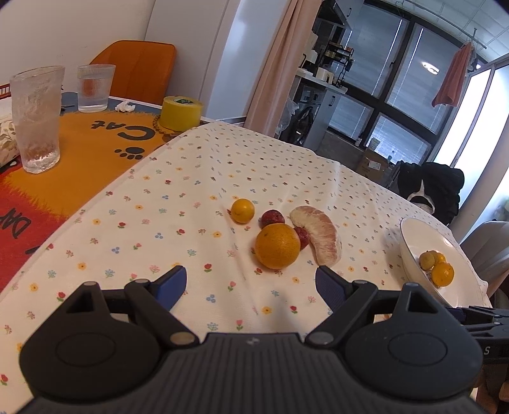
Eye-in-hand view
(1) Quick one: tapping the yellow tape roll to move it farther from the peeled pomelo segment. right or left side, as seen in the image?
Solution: right
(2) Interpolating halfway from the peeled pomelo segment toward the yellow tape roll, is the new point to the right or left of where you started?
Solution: left
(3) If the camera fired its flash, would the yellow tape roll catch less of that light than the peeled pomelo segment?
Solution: yes
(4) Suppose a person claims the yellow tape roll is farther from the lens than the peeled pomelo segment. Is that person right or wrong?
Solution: right
